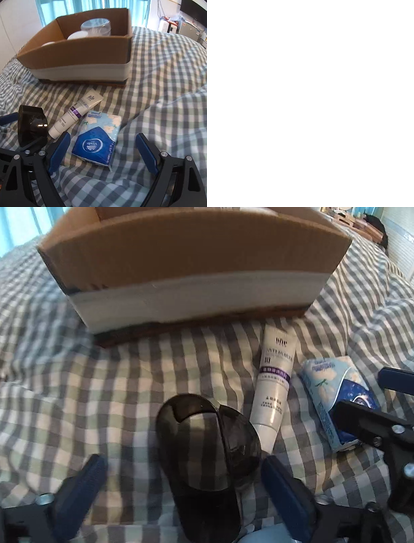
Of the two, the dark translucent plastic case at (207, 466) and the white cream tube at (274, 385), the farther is the white cream tube.
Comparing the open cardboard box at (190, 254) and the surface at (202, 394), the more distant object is the surface at (202, 394).
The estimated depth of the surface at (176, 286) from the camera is twelve centimetres.
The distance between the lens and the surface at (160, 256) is ten centimetres.
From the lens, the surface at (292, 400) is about fifteen centimetres away.
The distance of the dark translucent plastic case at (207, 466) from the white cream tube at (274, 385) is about seven centimetres.
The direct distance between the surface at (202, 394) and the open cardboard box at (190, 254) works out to nine centimetres.
